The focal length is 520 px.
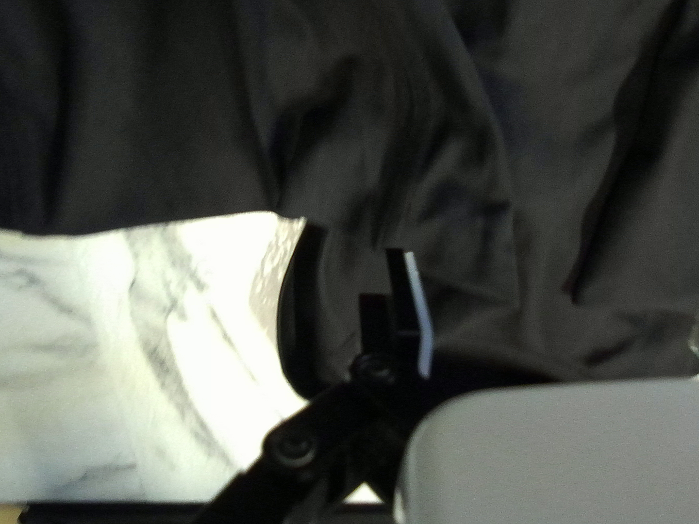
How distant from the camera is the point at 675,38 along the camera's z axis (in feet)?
0.639

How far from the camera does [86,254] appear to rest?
24.5 centimetres

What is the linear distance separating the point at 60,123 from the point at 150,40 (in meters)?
0.049

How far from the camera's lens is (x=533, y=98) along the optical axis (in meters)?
0.203

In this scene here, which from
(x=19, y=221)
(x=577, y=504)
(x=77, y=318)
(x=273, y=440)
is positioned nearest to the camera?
(x=577, y=504)

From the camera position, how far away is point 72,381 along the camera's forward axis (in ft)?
0.947

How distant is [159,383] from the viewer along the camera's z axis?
292 mm

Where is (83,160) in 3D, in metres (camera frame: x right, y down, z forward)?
(-0.107, -0.041, 0.209)

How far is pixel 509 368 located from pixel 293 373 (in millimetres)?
116

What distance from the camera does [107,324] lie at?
0.268m

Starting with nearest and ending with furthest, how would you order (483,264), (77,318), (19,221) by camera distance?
(483,264) → (19,221) → (77,318)

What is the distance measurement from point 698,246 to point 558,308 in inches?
2.44

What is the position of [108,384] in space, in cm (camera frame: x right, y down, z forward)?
(-13.6, 6.9, 29.0)

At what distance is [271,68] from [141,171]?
0.230 feet

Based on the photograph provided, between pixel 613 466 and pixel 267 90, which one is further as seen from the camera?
pixel 267 90

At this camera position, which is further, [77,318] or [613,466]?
[77,318]

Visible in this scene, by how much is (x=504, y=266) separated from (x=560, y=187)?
2.17 inches

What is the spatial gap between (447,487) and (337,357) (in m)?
0.175

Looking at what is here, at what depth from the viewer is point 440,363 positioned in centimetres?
27.7

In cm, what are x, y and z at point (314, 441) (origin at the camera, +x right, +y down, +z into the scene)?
(-0.6, 3.2, 9.2)

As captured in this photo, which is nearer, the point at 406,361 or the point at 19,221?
the point at 406,361

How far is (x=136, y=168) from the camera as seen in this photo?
8.45 inches

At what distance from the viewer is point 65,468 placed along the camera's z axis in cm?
32.9
